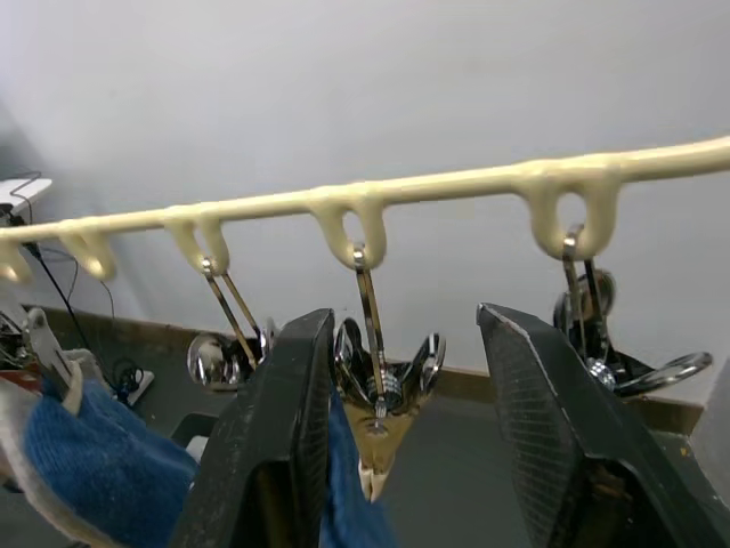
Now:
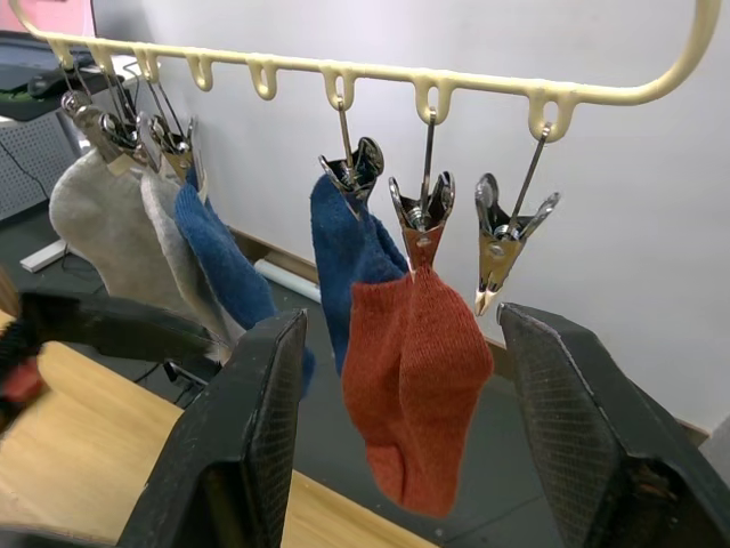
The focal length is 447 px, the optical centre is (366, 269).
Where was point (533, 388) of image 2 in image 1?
on the gripper
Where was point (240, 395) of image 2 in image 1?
on the gripper
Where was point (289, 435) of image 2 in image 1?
on the gripper
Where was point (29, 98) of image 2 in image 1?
out of view
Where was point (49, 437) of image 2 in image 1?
out of view
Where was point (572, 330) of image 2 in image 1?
on the gripper
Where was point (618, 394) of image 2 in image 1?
on the gripper
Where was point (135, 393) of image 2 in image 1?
out of view
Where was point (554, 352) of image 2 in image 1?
on the gripper
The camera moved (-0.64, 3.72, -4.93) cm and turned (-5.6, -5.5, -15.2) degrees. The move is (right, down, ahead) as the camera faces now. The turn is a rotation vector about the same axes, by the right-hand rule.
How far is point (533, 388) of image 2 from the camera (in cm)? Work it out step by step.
In image 1: it moves with the camera, so can't triangulate
Estimated depth ≈ 8.7 cm
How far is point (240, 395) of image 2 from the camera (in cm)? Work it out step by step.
In image 1: it moves with the camera, so can't triangulate
Estimated depth ≈ 6.9 cm
